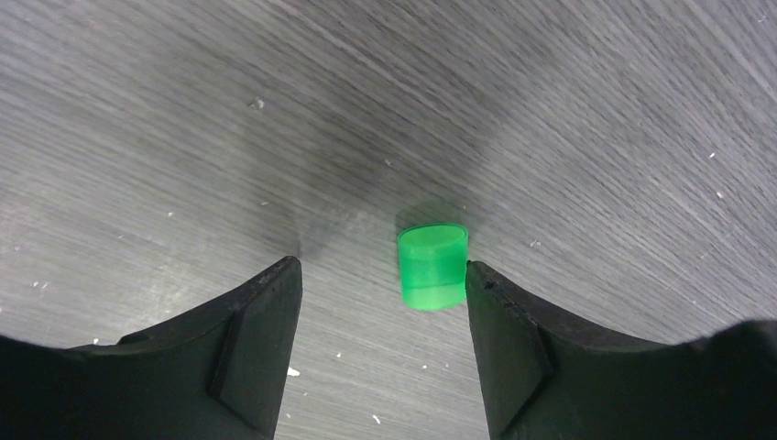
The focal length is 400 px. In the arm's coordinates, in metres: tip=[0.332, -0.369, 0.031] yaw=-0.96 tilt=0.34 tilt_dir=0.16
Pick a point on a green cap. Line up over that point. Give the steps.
Green cap: at (432, 268)
Going straight down, the gripper lands at: (378, 254)
Error right in the image ≈ 0.018 m
Error up in the image ≈ 0.002 m
Image right, in the arm's axes = (cos(yaw), sin(yaw)) = (cos(-0.96), sin(-0.96)) = (0.574, -0.819)
Image up, in the arm's axes = (-sin(yaw), cos(yaw)) = (0.819, 0.574)
Move = error right × image right + error up × image up = 0.018 × (0.574, -0.819) + 0.002 × (0.819, 0.574) = (0.012, -0.014) m
New position = tip + move = (0.332, -0.369) + (0.012, -0.014) = (0.344, -0.383) m
Distance to move = √(0.012² + (-0.014)²) = 0.018 m
Lined up already (within 0.02 m)? 0.018 < 0.02, so yes
